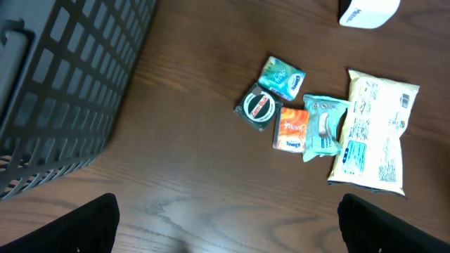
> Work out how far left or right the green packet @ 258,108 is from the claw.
0.056 metres to the right.
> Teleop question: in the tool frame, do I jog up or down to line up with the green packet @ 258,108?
Down.
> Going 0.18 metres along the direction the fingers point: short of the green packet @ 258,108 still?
Yes.
